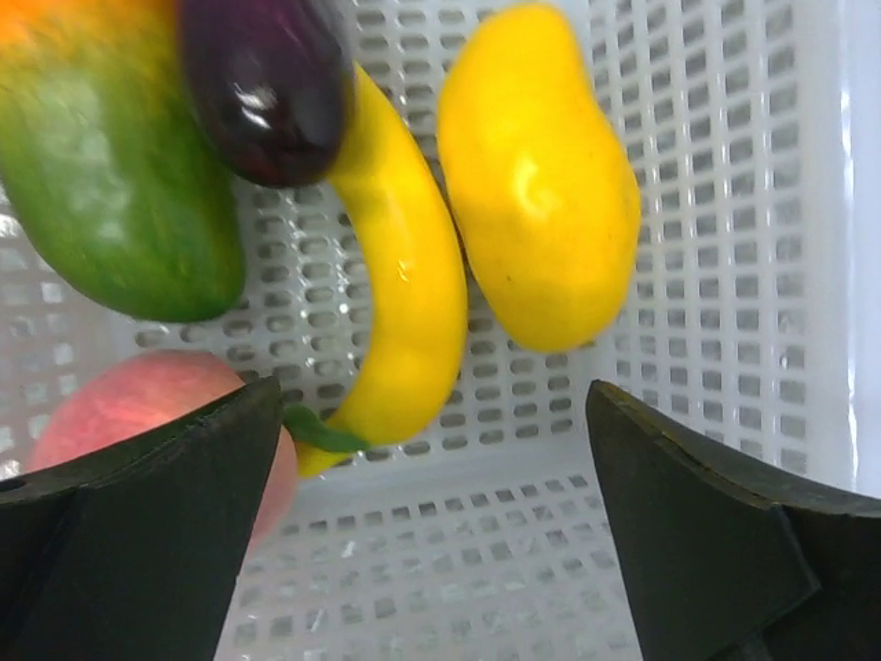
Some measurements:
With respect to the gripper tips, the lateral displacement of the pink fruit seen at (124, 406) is 82 mm to the left.
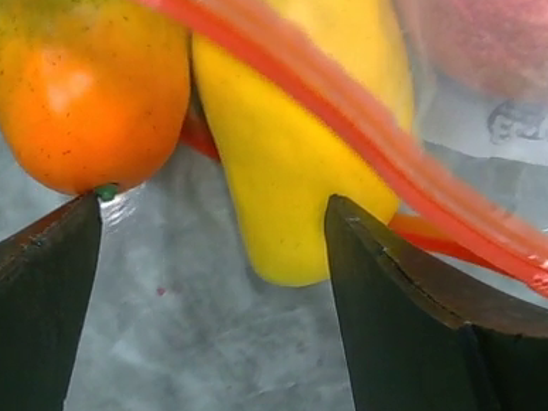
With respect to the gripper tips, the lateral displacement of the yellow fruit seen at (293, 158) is 22 mm to the right.
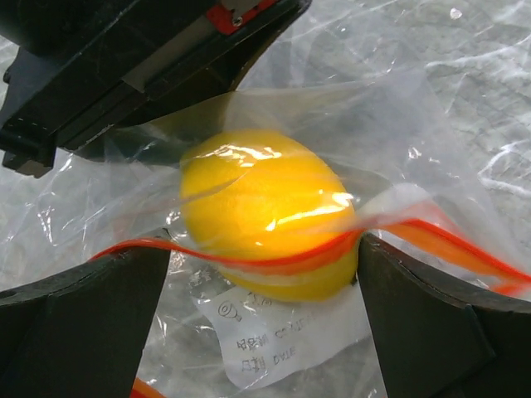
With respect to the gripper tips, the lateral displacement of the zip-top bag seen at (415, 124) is 85 mm to the right.
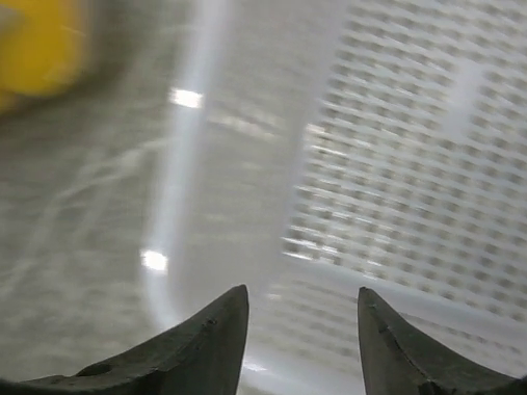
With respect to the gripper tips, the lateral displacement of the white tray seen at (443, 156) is 89 mm to the right.
